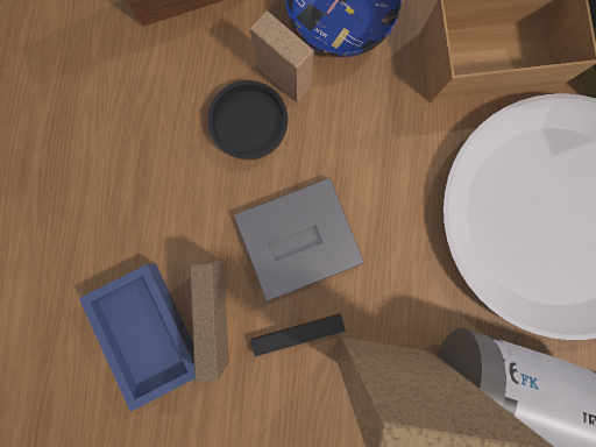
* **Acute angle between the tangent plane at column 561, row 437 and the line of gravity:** 80 degrees
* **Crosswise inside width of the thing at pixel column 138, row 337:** 0.043 m
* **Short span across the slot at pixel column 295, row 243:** 0.015 m
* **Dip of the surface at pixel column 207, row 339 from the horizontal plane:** 1 degree
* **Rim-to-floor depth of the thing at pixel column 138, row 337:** 0.011 m
